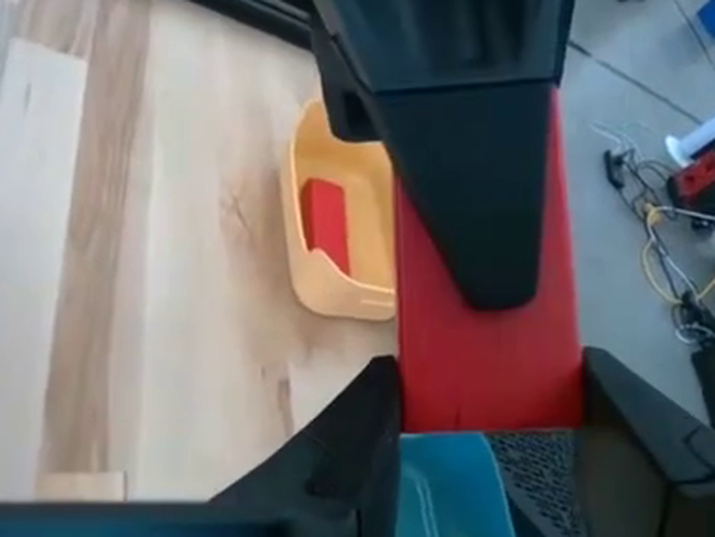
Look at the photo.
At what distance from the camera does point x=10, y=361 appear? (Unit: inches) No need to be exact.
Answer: About 12 inches
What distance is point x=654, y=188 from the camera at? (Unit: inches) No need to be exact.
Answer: About 126 inches
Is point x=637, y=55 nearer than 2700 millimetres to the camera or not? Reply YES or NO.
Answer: NO
